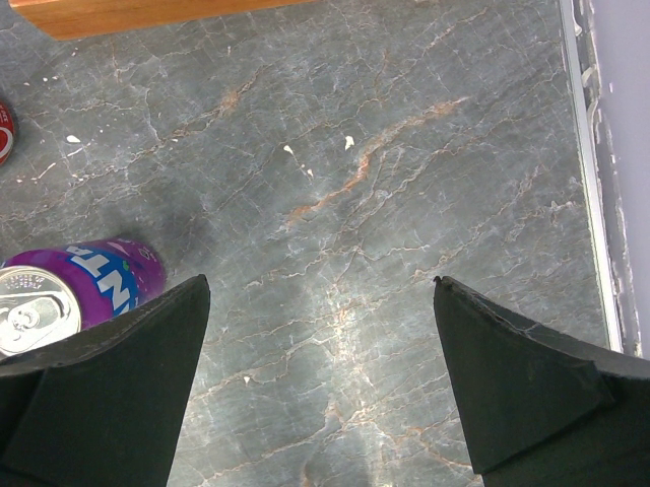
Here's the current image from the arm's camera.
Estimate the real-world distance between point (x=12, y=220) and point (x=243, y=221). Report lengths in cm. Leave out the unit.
17.3
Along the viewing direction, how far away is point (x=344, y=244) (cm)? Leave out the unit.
31.6
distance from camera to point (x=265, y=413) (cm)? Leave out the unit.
32.3
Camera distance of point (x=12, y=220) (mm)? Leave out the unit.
297
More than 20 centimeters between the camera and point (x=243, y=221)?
yes
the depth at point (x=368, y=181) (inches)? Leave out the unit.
12.3
